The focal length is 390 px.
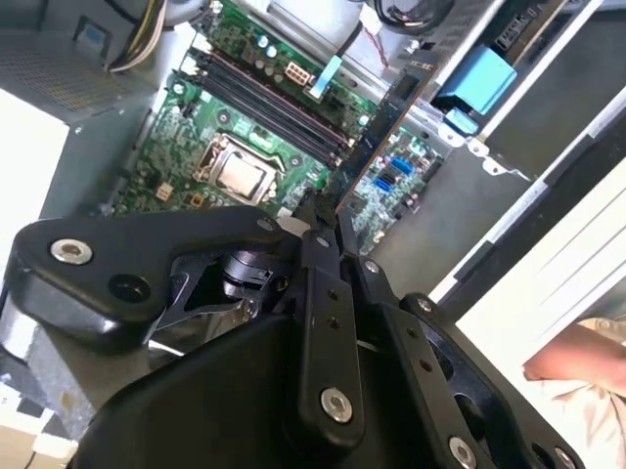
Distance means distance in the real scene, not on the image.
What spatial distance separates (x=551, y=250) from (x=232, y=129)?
1.259 ft

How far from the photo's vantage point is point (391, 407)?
0.247 ft

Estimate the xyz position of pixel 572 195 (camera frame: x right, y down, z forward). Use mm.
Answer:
(149, -22, 219)

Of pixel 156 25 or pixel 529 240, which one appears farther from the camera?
pixel 156 25

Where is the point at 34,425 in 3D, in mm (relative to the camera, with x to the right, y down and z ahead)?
(-393, 272, 543)

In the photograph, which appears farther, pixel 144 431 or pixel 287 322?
pixel 287 322

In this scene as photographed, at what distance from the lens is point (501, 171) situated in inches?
8.84

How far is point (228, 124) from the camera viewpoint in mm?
346

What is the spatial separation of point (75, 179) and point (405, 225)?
0.279 m

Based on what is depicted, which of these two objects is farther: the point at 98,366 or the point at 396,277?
the point at 396,277

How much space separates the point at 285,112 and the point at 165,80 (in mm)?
108

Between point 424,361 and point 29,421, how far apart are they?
66.3 cm

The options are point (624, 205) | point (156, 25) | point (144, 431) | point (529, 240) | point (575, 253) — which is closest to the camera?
point (144, 431)

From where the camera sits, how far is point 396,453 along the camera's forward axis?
0.067 metres

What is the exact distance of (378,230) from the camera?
1.313 ft

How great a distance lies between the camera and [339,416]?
0.061m

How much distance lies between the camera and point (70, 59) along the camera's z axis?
11.19 inches

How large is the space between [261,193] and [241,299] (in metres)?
0.274

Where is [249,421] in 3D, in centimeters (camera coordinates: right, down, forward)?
(-1.0, 3.0, 6.2)

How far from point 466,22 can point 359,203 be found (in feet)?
0.630

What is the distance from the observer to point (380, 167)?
368 mm

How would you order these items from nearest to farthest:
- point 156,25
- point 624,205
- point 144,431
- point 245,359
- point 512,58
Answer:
point 144,431
point 245,359
point 512,58
point 156,25
point 624,205

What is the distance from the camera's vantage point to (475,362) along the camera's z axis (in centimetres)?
9.7
